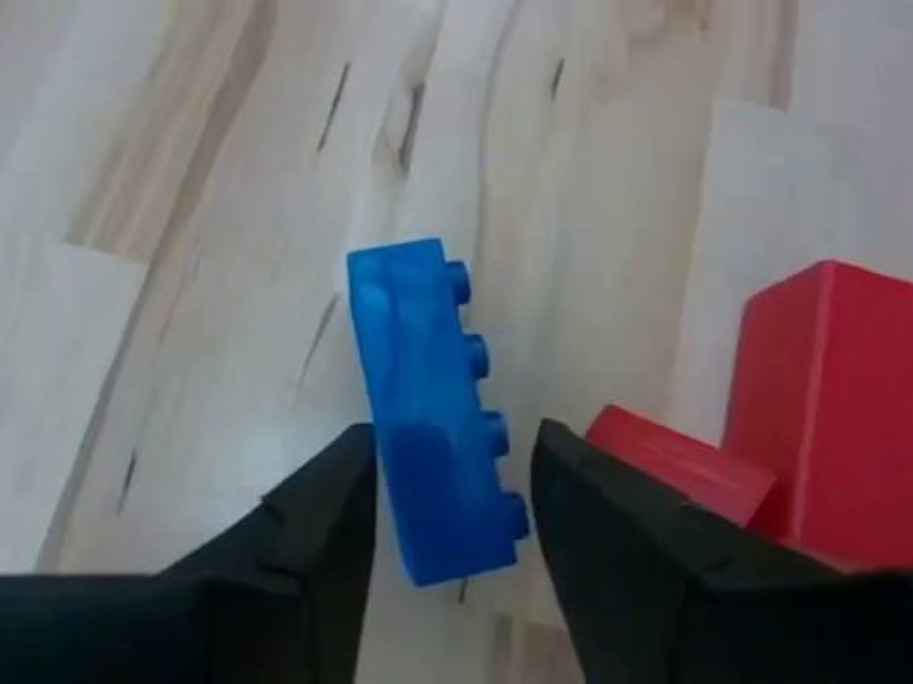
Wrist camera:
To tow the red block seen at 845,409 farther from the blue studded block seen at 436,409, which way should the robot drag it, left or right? Right
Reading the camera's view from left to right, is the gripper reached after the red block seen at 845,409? No
